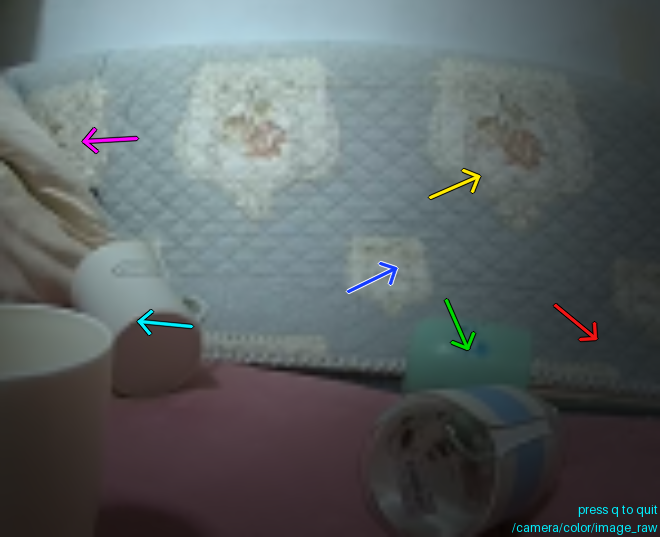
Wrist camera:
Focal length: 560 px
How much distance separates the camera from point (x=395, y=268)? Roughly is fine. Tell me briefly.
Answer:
Around 57 cm.
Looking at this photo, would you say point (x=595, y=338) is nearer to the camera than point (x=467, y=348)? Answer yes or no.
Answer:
no
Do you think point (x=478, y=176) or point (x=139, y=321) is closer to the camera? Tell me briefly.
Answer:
point (x=139, y=321)
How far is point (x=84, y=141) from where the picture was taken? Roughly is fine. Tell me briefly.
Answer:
Roughly 65 cm from the viewpoint.
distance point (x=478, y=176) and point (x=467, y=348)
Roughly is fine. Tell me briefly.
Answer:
About 27 cm, straight-line.
